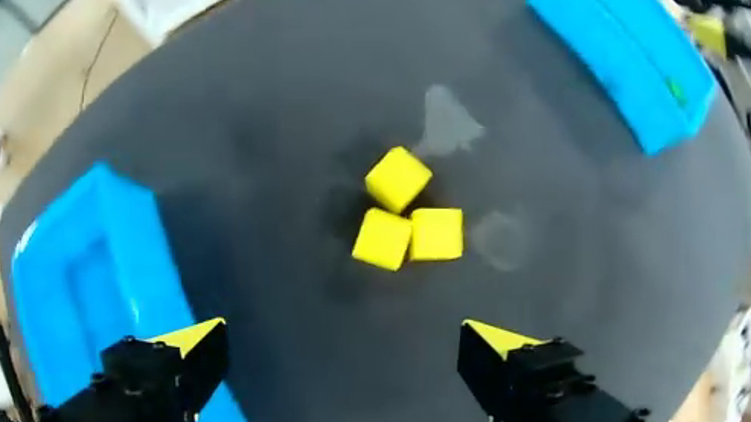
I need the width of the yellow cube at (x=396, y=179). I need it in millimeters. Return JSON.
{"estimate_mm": 37}
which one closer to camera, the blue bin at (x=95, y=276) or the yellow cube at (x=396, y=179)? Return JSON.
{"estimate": "yellow cube"}
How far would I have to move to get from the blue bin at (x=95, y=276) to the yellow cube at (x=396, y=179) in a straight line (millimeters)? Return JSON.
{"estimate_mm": 286}
